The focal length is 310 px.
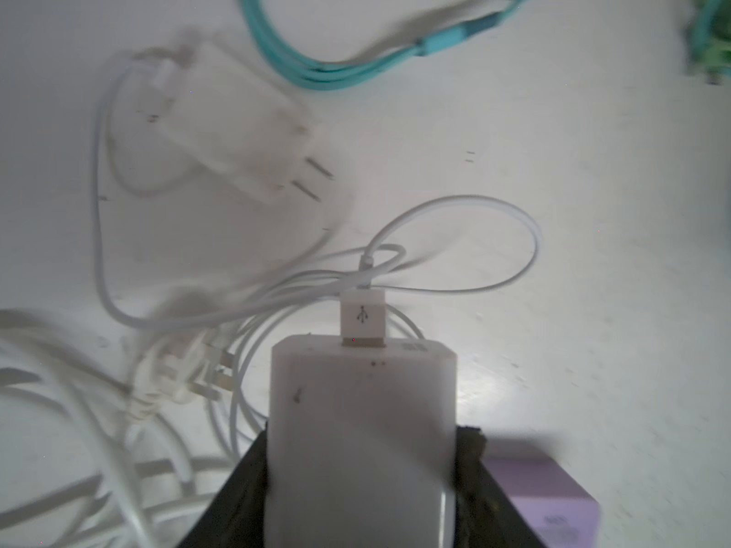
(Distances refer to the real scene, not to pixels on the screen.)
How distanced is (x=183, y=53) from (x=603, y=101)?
0.793 ft

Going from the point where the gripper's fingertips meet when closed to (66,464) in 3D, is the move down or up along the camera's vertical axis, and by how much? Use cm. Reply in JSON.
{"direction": "down", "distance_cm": 4.4}

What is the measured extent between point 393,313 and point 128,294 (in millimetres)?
141

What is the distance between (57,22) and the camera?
0.450ft

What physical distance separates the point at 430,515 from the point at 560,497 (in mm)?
155

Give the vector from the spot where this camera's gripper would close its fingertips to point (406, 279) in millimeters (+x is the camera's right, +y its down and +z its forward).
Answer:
(27, -46, 86)

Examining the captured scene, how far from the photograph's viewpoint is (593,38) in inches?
7.36

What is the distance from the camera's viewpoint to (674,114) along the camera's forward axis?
20.3 cm

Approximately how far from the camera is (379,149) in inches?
6.72

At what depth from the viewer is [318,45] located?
0.159 metres

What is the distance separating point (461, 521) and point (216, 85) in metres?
0.193

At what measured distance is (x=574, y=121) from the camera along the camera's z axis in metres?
0.190

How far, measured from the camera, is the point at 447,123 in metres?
0.176

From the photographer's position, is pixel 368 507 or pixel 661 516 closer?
pixel 368 507

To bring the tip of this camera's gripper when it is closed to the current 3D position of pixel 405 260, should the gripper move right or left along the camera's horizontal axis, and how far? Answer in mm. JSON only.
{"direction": "right", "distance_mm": 26}

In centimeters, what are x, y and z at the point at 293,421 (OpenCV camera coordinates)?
(-1.8, 3.4, 7.7)

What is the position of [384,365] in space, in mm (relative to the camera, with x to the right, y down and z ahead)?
(4, 21, 78)

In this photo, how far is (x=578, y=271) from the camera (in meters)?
0.202

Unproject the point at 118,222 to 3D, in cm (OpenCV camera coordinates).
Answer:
(-12.4, -2.4, 15.1)

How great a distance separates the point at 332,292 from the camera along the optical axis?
174mm

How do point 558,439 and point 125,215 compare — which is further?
point 558,439

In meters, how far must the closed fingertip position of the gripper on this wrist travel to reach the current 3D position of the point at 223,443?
0.115

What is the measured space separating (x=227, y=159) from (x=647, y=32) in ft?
0.865

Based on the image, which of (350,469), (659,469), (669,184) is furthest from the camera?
(659,469)

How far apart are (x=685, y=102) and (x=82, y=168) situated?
356 mm

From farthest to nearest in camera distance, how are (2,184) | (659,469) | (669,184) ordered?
(659,469), (669,184), (2,184)

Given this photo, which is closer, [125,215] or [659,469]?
[125,215]
